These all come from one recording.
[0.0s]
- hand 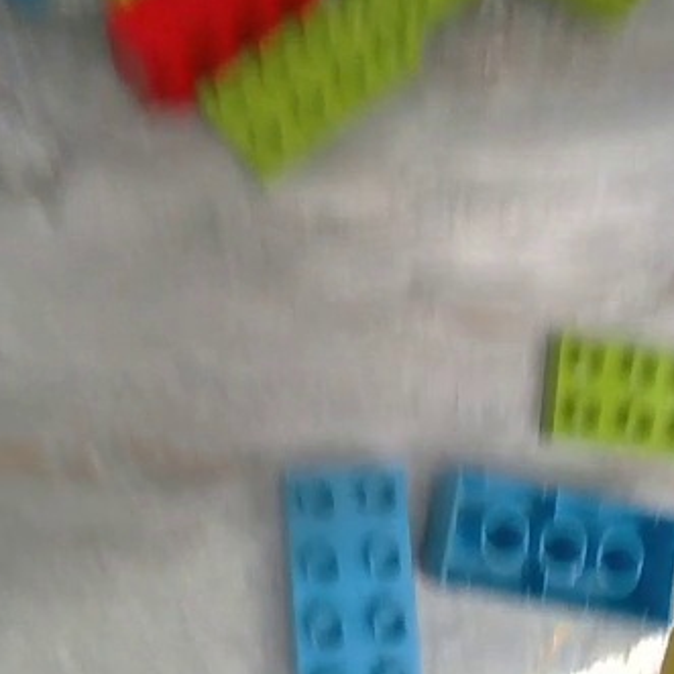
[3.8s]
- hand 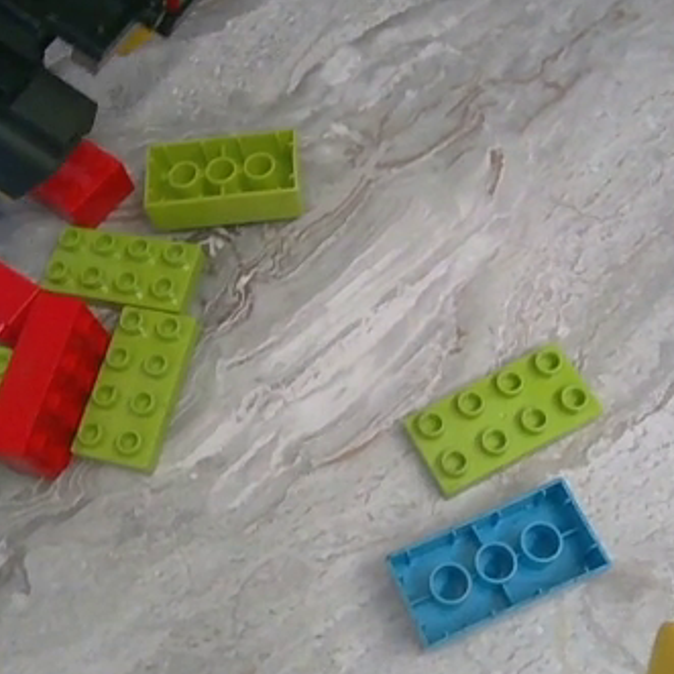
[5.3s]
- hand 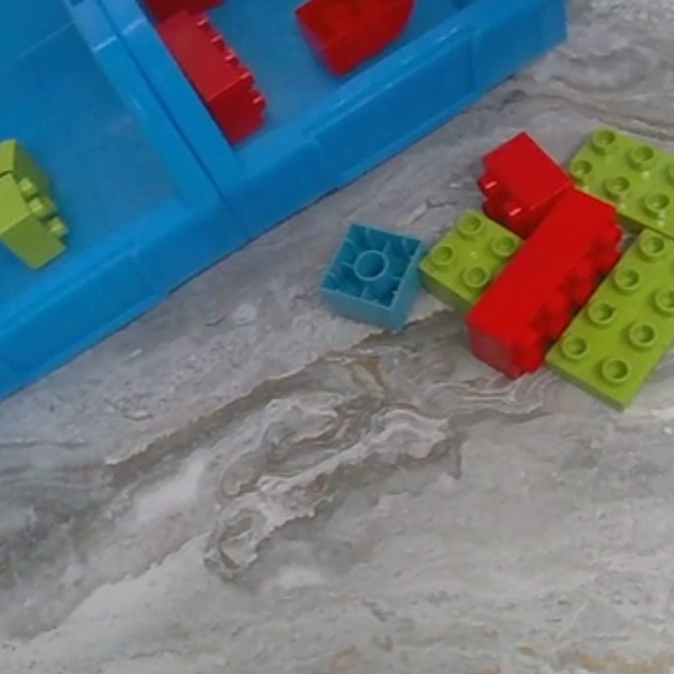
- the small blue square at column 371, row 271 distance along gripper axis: 23.2 centimetres.
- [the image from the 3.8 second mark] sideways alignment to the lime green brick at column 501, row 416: Right by 6.7 centimetres.
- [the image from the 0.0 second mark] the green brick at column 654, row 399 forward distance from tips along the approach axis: 13.7 centimetres.
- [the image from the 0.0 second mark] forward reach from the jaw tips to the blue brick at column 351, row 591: 9.1 centimetres.
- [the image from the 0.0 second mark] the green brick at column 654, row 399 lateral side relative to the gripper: Right.
